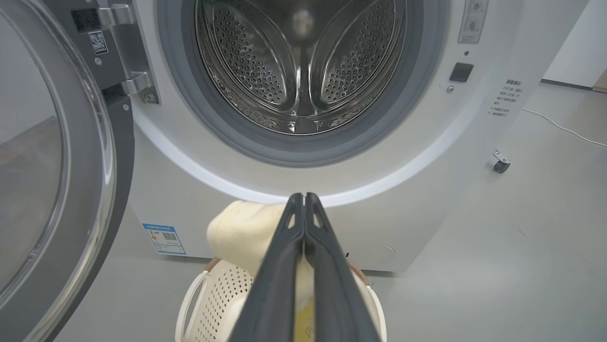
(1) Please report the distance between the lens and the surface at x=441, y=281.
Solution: 0.557 m.
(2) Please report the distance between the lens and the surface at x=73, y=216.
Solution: 0.196 m.
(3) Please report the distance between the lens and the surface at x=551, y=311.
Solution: 0.512 m.
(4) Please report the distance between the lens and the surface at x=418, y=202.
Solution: 0.390 m.
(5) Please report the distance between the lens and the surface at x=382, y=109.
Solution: 0.316 m.
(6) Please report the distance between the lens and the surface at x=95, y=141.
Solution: 0.179 m.
